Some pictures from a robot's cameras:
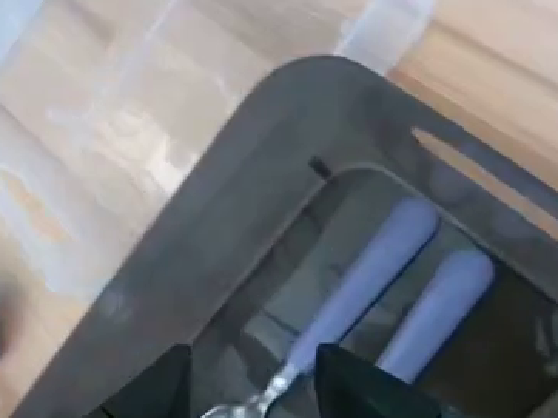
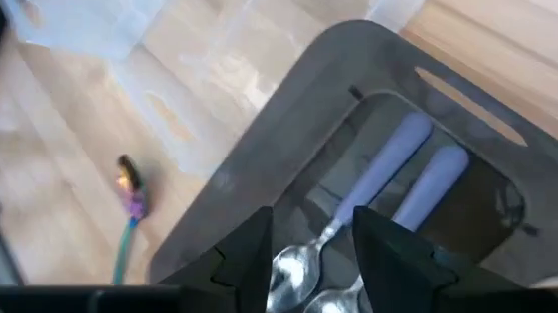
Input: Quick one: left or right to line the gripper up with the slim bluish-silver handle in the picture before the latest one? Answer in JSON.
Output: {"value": "right"}
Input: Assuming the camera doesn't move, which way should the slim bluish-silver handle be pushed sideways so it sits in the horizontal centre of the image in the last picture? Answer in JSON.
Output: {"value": "left"}
